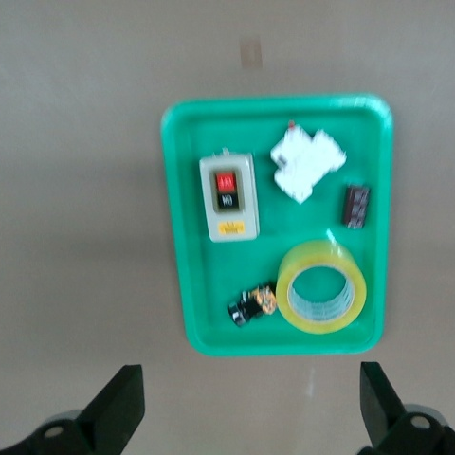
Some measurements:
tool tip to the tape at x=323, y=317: 0.322 m
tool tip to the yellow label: 0.274 m
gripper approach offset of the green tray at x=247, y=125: 0.292 m
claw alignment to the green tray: Left 0.025 m / up 0.165 m
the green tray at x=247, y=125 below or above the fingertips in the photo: Above
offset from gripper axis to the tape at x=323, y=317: Right 0.070 m / down 0.075 m
